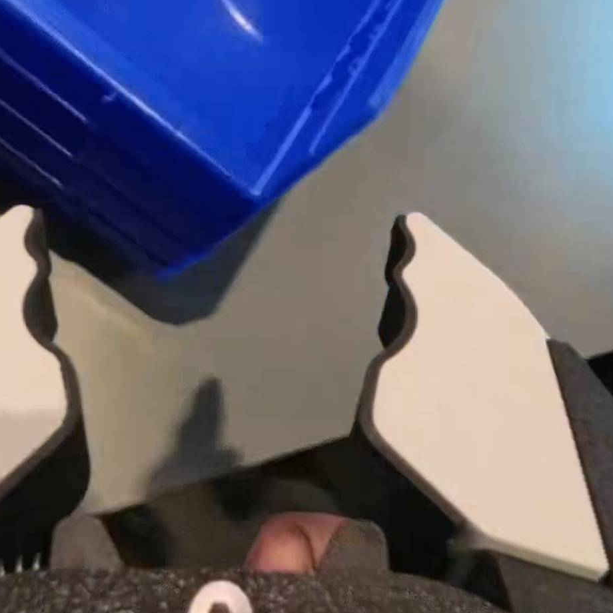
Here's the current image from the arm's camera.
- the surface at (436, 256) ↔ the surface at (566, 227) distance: 46.3 centimetres
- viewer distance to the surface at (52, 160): 21.0 centimetres
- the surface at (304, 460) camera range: 35.6 centimetres
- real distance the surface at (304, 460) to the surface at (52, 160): 23.8 centimetres
